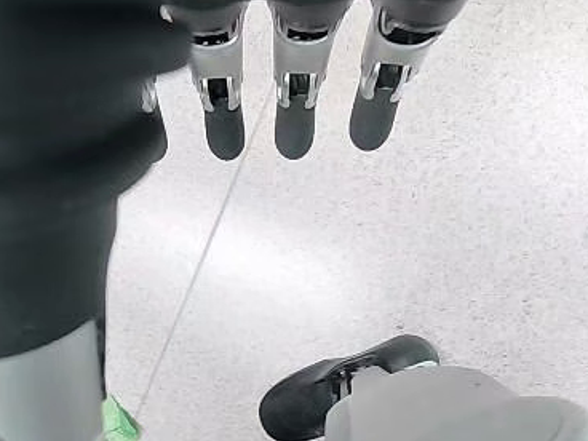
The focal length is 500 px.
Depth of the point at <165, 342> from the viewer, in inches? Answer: Looks like 22.5 in.
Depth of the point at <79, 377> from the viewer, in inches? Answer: Looks like 2.6 in.
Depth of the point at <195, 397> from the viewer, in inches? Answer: Looks like 21.5 in.
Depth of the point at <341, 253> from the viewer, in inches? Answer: Looks like 20.7 in.
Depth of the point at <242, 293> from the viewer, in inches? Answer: Looks like 21.8 in.
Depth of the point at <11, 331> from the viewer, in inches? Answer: Looks like 2.2 in.
